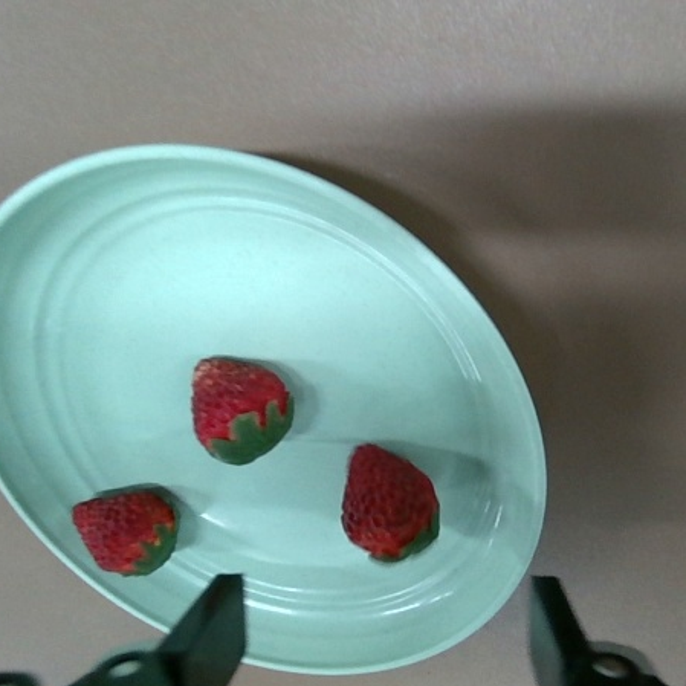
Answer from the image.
the pale mint-green plate located at (161, 246) sideways correction	7 cm left
